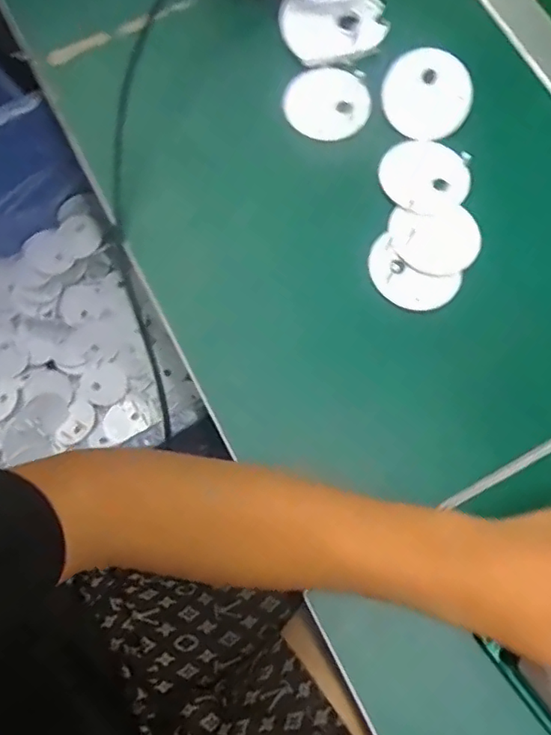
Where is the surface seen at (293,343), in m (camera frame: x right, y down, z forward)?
(0.018, -0.023, 0.578)

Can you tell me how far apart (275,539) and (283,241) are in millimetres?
276

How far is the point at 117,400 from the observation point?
82.7cm

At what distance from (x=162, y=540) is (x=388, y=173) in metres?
0.302

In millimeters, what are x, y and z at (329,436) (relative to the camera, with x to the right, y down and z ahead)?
(59, 76, 634)

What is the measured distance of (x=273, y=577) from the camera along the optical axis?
33.1cm

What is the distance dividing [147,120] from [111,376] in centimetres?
45.1

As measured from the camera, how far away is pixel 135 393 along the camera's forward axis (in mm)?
832

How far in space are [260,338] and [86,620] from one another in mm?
286

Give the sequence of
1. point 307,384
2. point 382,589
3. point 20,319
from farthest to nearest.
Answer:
point 20,319 → point 307,384 → point 382,589

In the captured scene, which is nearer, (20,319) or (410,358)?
(410,358)

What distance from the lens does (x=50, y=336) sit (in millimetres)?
832

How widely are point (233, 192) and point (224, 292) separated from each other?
90 millimetres

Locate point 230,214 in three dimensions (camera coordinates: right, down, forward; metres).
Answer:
(-0.037, -0.126, 0.478)

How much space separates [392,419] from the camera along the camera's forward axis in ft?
2.099

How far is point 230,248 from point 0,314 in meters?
0.462

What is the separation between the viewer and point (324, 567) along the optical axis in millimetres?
318

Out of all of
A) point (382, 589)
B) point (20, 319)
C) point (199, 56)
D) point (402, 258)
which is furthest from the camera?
point (20, 319)

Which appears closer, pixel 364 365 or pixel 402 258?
pixel 402 258

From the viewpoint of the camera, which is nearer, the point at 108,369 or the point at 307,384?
the point at 307,384

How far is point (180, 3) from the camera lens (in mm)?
449

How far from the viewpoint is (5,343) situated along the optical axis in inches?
31.74

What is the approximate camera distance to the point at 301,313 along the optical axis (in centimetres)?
56.2
